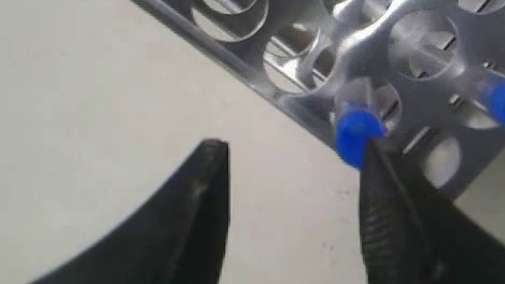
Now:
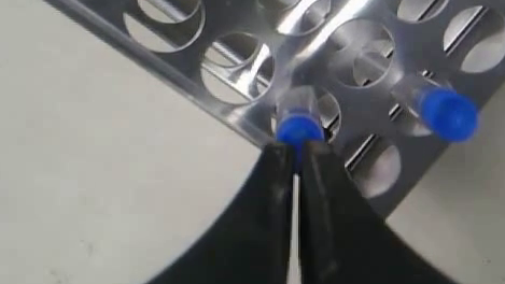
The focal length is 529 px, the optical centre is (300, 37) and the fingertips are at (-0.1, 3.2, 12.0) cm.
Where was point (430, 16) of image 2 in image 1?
[493, 7]
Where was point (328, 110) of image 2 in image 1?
[383, 100]
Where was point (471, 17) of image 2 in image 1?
out of view
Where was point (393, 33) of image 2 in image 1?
[457, 25]
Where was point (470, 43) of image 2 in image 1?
out of view
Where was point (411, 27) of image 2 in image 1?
[476, 18]
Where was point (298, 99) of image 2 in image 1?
[356, 91]
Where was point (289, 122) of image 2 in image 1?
[349, 115]
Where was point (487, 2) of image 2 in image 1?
out of view
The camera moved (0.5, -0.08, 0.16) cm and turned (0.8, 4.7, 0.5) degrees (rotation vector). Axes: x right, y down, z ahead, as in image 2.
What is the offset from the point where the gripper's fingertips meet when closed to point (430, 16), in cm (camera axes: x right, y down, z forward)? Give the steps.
Match in image 1: (493, 7)
Lens distortion: small
With the camera's turn undone = (493, 7) rotated by (-0.8, -4.7, -0.5) degrees = (445, 14)
Parallax in x = 445 - 430 = 15 px
Pixels from centre = 445 - 300 = 145 px
Depth = (focal length · move right - pixels from centre · move ahead) / parallax = (529 · 0.5 - 145 · 0.16) / 15 = (264.5 - 23.2) / 15 = 241.3 / 15 = 16.1 cm
Right of the camera = (x - centre x) · depth / focal length = (430 - 300) · 16.1 / 529 = 4.0 cm
Down from the camera = (y - centre y) · depth / focal length = (16 - 37) · 16.1 / 529 = -0.6 cm
From the fingertips = (right, down, depth) - fingertips = (4.0, -0.6, 16.1) - (-0.1, 3.2, 12.0) = (4.1, -3.8, 4.1) cm
If I closed now, would that point be between the fingertips? no
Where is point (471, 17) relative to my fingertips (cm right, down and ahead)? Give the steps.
Match in image 1: out of view, so can't triangulate
Depth ≈ 16.3 cm
Right of the camera = (x - centre x) · depth / focal length = (471 - 300) · 16.3 / 529 = 5.3 cm
Down from the camera = (y - centre y) · depth / focal length = (17 - 37) · 16.3 / 529 = -0.6 cm
From the fingertips = (right, down, depth) - fingertips = (5.3, -0.6, 16.3) - (-0.1, 3.2, 12.0) = (5.4, -3.8, 4.3) cm
If I closed now, would that point be between the fingertips? no
